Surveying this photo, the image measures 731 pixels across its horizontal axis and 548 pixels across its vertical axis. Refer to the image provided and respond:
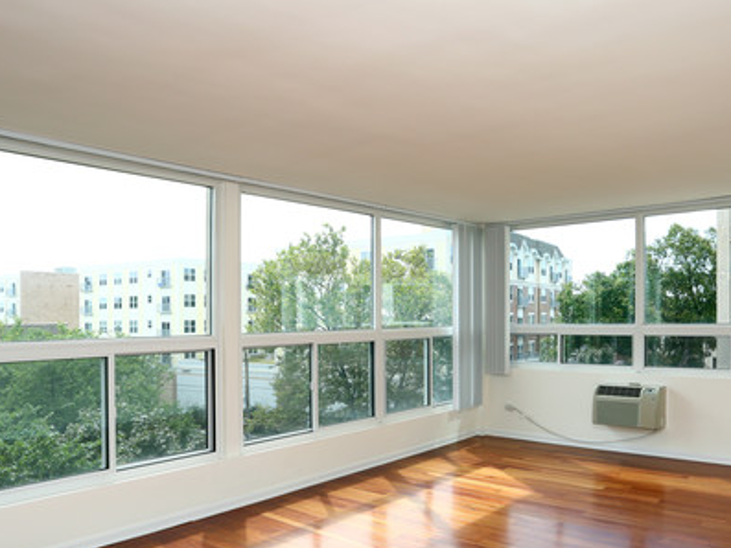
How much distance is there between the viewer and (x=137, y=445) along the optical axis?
4.28 meters

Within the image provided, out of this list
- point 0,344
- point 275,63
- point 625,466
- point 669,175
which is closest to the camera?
point 275,63

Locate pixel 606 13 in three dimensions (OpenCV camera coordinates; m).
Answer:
(0.81, -0.86, 2.09)

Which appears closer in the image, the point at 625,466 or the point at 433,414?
the point at 625,466

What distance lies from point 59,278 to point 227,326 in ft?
3.68

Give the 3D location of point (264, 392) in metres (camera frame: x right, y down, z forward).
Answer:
(-0.77, 0.93, 4.97)

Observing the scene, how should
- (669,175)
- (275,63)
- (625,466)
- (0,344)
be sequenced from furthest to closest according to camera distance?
(625,466)
(669,175)
(0,344)
(275,63)

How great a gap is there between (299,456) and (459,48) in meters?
3.58

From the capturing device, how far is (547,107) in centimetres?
305

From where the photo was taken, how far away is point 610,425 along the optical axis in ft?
18.8

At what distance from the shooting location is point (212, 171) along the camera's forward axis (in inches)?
182

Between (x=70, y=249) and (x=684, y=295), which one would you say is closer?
(x=70, y=249)

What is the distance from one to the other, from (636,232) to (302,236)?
3.22 metres

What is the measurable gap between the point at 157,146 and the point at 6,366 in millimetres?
1503

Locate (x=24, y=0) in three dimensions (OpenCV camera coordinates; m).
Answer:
(-1.05, -0.84, 2.19)

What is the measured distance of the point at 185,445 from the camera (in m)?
4.52

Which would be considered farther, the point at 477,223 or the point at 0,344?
the point at 477,223

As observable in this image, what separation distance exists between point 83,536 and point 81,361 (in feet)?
3.39

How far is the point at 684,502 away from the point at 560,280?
280 cm

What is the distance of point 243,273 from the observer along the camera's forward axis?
4.91 meters

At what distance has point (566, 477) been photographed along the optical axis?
16.7 feet

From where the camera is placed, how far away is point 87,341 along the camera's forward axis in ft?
13.4

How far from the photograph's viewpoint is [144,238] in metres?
4.44
